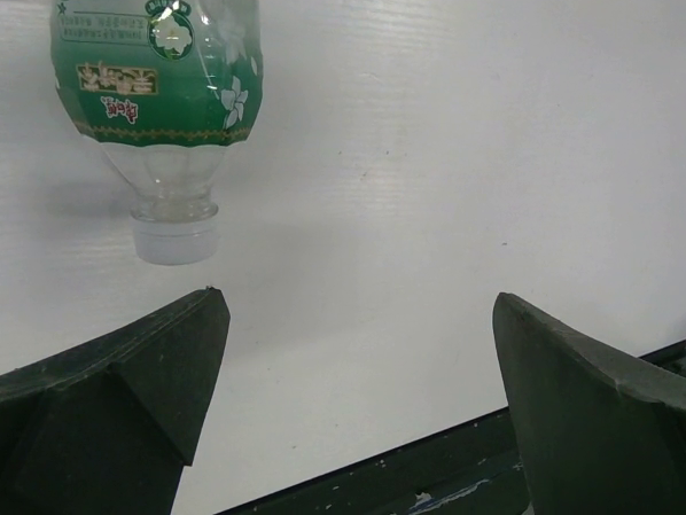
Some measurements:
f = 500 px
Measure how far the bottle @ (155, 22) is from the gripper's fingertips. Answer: roughly 97 mm
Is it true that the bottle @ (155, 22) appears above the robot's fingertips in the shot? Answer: yes
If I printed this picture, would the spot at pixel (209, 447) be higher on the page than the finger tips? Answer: no
